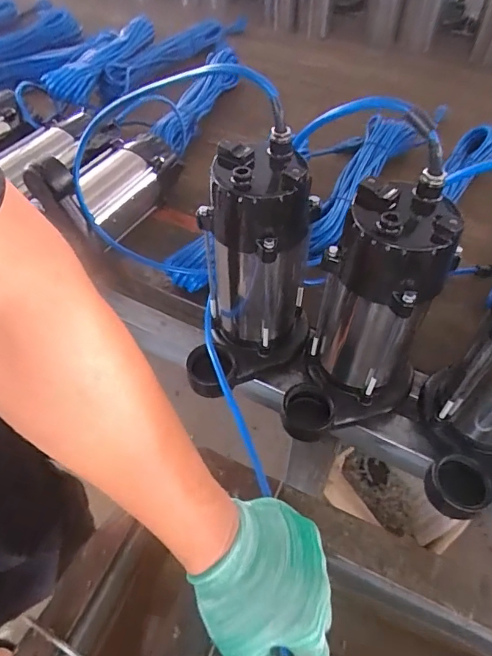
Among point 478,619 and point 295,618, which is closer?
point 295,618

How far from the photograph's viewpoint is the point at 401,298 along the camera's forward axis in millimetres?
351

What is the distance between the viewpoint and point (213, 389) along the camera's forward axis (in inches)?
19.09

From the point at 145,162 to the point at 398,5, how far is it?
0.801 metres

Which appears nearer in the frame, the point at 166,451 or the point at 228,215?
the point at 166,451

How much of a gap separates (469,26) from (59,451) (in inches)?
52.78

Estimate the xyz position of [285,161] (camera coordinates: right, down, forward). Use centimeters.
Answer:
(3.5, -14.7, 39.5)

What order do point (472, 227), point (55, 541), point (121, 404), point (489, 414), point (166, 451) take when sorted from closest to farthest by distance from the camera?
point (121, 404)
point (166, 451)
point (489, 414)
point (55, 541)
point (472, 227)

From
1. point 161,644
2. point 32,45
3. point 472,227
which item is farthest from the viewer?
point 32,45

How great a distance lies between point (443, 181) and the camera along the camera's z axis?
1.142ft

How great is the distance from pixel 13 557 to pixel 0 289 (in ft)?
1.426

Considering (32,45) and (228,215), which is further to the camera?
(32,45)

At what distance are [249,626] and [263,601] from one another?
19 millimetres

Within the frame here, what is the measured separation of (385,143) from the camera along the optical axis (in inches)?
29.00

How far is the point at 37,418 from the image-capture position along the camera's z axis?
26.0cm

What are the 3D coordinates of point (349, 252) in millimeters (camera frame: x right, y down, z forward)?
(85, -62, 368)

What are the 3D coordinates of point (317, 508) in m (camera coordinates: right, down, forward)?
(0.070, 0.176, 0.438)

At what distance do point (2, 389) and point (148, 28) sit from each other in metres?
0.975

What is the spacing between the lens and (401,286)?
13.97 inches

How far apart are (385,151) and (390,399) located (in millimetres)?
459

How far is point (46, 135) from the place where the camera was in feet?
2.343

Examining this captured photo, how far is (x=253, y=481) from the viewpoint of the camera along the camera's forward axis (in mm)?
459

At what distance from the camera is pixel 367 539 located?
1.420ft
